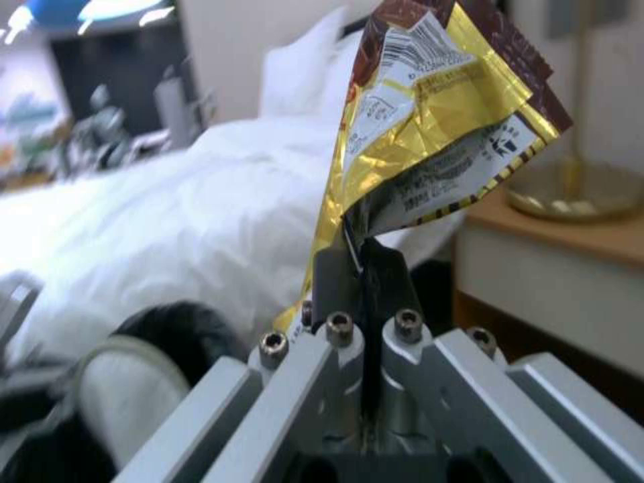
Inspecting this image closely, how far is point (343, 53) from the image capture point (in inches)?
52.20

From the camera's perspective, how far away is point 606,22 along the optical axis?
753mm

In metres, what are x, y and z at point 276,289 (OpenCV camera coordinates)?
(-0.086, 0.067, 0.608)

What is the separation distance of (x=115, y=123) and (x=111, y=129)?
8.6 centimetres

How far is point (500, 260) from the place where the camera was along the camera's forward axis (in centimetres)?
68.2

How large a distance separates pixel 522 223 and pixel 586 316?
15.8 centimetres

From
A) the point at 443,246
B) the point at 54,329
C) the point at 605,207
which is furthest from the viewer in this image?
the point at 443,246

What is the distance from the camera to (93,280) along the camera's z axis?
0.497 meters

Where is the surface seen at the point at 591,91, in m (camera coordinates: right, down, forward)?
(0.665, -0.278, 0.804)

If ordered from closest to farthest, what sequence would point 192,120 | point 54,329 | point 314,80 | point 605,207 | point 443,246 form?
point 54,329 < point 605,207 < point 443,246 < point 314,80 < point 192,120

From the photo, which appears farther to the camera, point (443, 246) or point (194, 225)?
point (443, 246)

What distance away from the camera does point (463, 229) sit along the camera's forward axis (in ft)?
2.432

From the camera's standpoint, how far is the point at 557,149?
89.1 cm

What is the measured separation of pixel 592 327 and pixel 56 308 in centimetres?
85.8

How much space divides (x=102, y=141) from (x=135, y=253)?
422.5 centimetres

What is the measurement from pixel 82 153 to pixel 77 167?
0.450 ft

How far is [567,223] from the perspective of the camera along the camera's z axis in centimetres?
58.9

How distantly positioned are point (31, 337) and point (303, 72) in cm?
126.2

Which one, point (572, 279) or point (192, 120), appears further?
point (192, 120)

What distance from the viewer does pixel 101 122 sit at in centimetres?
394.7

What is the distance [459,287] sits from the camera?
79.6cm

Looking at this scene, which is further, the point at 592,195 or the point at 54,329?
the point at 592,195

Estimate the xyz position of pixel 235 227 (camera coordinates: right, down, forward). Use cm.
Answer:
(-15.8, -1.9, 59.4)
